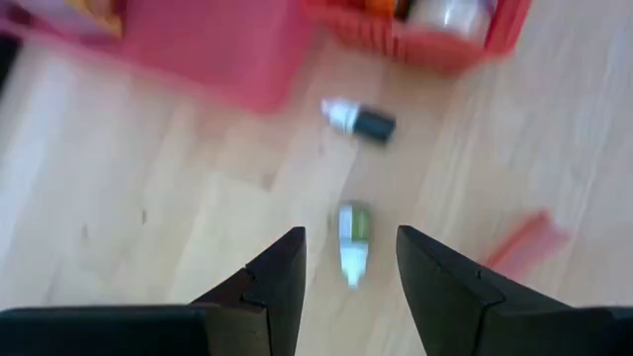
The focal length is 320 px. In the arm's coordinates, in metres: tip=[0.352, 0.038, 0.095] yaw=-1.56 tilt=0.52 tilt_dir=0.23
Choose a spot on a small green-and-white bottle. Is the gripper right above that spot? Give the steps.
Small green-and-white bottle: pixel (353, 220)
Where the gripper would land: (354, 235)
Gap right in the picture ≈ 0.000 m
Gap up in the picture ≈ 0.009 m
Picture right, in the arm's axes = (cos(yaw), sin(yaw)) = (cos(-1.56), sin(-1.56)) = (0.011, -1.000)
Picture up, in the arm's axes = (-sin(yaw), cos(yaw)) = (1.000, 0.011)
Move = gap right × picture right + gap up × picture up = 0.000 × (0.011, -1.000) + 0.009 × (1.000, 0.011) = (0.009, 0.000) m
Goal = tip + move = (0.352, 0.038) + (0.009, 0.000) = (0.361, 0.038) m
Length of the move = √(0.009² + 0.000²) = 0.009 m
Lined up (within 0.02 m)? 0.009 < 0.02, so yes
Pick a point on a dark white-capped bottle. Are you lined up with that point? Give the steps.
Dark white-capped bottle: pixel (361, 122)
Where the gripper would land: (354, 235)
Gap right in the picture ≈ 0.007 m
Gap up in the picture ≈ 0.070 m
Picture right, in the arm's axes = (cos(yaw), sin(yaw)) = (cos(-1.56), sin(-1.56)) = (0.011, -1.000)
Picture up, in the arm's axes = (-sin(yaw), cos(yaw)) = (1.000, 0.011)
Move = gap right × picture right + gap up × picture up = 0.007 × (0.011, -1.000) + 0.070 × (1.000, 0.011) = (0.070, -0.006) m
Goal = tip + move = (0.352, 0.038) + (0.070, -0.006) = (0.422, 0.032) m
Length of the move = √(0.070² + (-0.006)²) = 0.070 m
Lined up (within 0.02 m)? 0.070 ≥ 0.02, so no
